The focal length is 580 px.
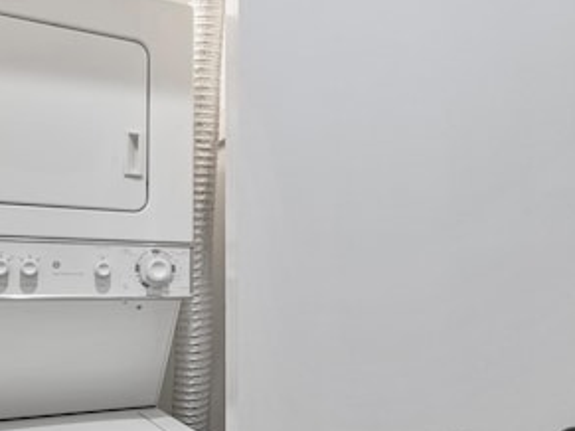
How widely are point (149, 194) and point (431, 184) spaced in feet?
2.41

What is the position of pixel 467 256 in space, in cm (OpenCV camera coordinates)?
(28, 7, 90)

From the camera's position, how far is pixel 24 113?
1308mm

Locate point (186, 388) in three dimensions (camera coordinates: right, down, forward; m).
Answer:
(-0.28, 0.48, 1.57)

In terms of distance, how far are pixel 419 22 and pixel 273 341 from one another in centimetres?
56

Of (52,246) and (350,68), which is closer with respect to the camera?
(350,68)

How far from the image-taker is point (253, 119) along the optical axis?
3.24ft

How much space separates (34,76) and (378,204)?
847 millimetres

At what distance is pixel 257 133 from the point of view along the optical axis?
3.24ft

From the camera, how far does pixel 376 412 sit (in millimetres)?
902

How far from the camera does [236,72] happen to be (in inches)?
39.9

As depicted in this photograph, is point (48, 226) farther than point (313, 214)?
Yes

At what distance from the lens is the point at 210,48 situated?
164cm

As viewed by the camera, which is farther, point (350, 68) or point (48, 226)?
point (48, 226)

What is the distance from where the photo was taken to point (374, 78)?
3.14 ft

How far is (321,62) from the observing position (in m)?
0.97

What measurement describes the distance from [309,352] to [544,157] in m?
0.48

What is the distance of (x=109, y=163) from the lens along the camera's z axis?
1371mm

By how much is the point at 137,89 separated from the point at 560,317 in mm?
1052

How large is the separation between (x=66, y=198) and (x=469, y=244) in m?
0.88

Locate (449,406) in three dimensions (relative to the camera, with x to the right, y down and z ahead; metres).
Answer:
(0.26, 0.30, 0.88)
